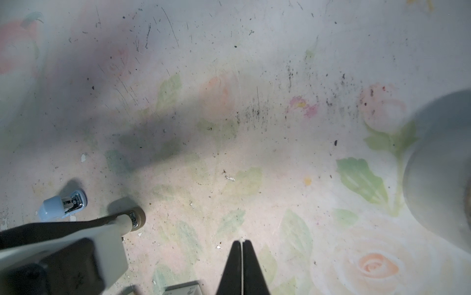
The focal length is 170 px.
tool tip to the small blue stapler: 268 mm
